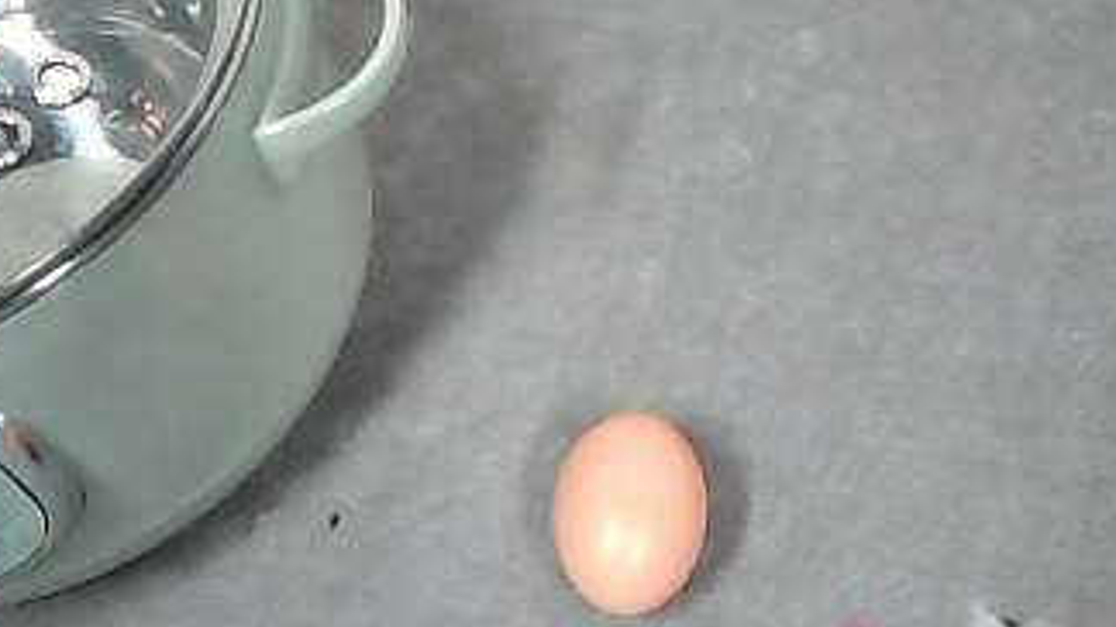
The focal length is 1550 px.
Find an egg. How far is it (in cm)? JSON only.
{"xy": [632, 501], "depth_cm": 41.9}
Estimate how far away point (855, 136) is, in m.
0.517
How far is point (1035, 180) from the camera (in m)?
0.493
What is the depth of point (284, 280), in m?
0.435
